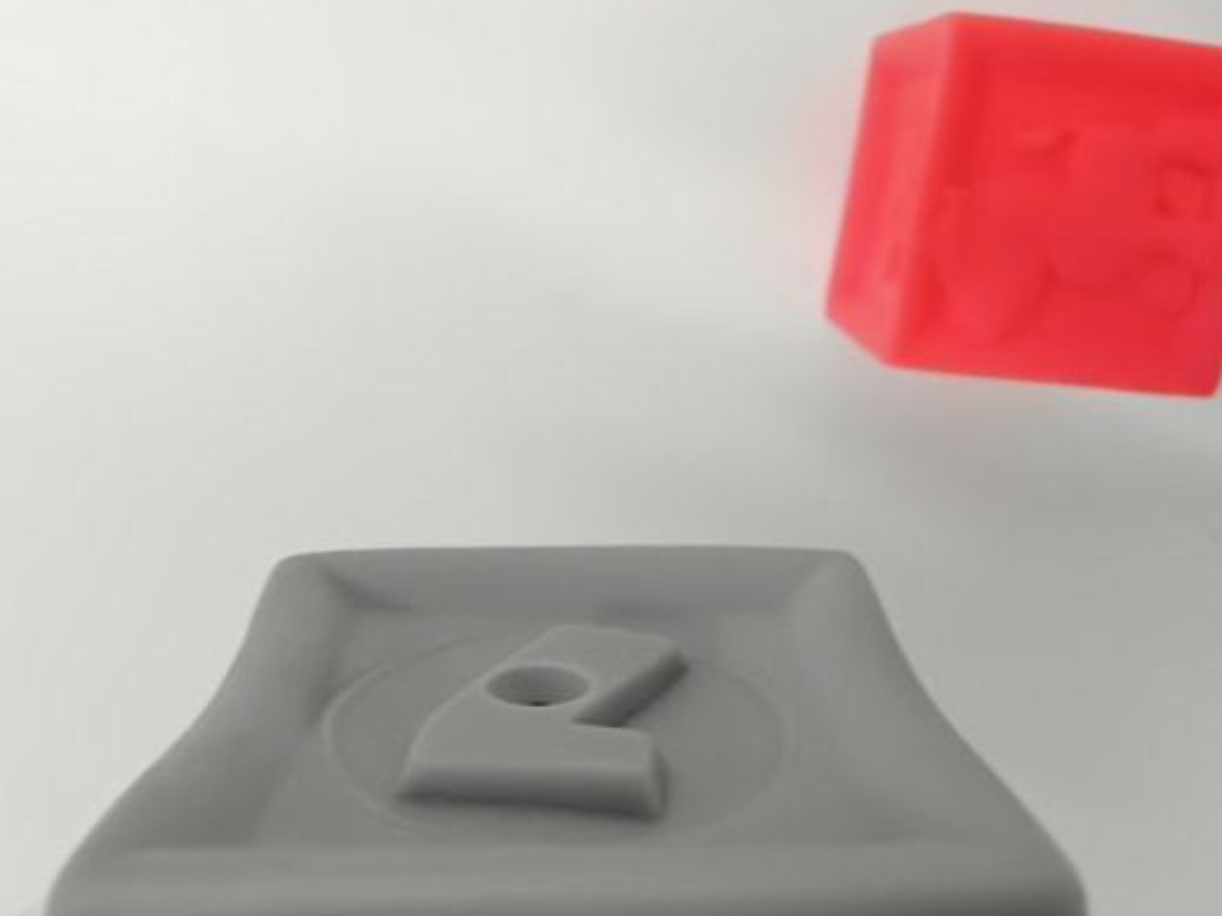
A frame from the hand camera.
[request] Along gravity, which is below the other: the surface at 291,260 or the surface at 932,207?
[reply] The surface at 291,260 is lower.
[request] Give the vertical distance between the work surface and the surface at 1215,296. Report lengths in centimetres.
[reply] Its height is 5.0 cm.
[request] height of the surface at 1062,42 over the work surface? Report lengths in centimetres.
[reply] It's 5.0 cm up.
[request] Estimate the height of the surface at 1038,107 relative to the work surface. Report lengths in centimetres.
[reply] It's 4.9 cm up.
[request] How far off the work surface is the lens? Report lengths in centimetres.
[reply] It's 24.3 cm up.
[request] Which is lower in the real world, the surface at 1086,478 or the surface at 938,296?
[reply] It's the surface at 1086,478.
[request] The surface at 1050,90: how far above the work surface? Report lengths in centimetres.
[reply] It's 4.9 cm up.
